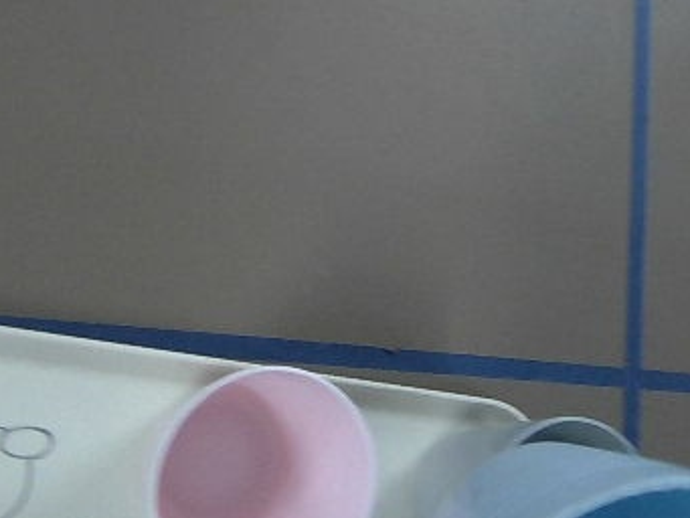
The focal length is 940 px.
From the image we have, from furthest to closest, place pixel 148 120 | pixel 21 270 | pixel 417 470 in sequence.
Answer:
pixel 417 470 → pixel 148 120 → pixel 21 270

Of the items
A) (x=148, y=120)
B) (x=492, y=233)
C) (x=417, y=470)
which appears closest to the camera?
(x=148, y=120)

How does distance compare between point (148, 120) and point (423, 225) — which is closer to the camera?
point (148, 120)

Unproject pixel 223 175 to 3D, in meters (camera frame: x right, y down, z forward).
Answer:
(-0.054, -0.037, 0.418)

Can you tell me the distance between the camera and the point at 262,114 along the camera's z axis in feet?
1.403

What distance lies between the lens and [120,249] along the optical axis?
394mm

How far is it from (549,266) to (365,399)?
5.03 inches

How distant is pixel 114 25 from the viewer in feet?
1.316

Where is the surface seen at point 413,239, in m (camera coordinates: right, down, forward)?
(0.034, -0.009, 0.459)

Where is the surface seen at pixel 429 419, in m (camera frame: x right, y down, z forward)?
(0.040, 0.076, 0.452)

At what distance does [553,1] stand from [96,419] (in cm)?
32.1

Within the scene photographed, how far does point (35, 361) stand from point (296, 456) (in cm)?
11.7

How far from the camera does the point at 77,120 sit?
39.2 centimetres

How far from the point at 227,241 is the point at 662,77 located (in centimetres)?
28.3

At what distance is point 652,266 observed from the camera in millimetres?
524

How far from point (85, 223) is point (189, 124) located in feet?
0.206

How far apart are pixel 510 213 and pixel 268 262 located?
0.137 meters

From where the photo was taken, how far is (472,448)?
46.1 centimetres

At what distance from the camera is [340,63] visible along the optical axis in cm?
44.7

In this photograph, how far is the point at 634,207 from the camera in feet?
1.710

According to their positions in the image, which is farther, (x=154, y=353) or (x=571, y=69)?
(x=571, y=69)

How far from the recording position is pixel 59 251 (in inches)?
15.10
